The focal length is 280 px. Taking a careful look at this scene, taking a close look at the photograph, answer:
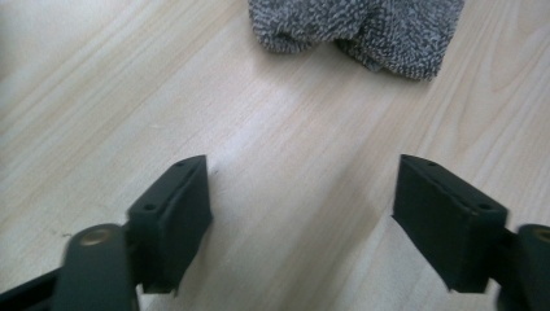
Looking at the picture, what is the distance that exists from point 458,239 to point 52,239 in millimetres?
124

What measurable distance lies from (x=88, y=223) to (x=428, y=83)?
0.156 meters

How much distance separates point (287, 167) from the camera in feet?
0.373

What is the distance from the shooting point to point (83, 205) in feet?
0.329

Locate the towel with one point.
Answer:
(362, 30)

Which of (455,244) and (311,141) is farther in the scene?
(311,141)

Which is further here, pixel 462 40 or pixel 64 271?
pixel 462 40

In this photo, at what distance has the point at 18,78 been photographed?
0.366 feet

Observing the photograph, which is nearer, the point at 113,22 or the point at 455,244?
the point at 455,244

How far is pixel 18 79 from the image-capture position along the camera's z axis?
111 millimetres

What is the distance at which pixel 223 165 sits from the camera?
0.111m

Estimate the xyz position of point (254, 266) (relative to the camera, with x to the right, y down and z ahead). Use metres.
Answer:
(-0.007, 0.040, 0.101)

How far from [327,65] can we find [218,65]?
50 millimetres

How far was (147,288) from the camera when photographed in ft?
0.214

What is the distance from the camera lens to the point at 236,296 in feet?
0.320

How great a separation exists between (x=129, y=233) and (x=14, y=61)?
4.15 inches

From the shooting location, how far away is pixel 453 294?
4.06 inches

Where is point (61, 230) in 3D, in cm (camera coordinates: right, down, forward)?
(-7.4, 2.6, 9.7)
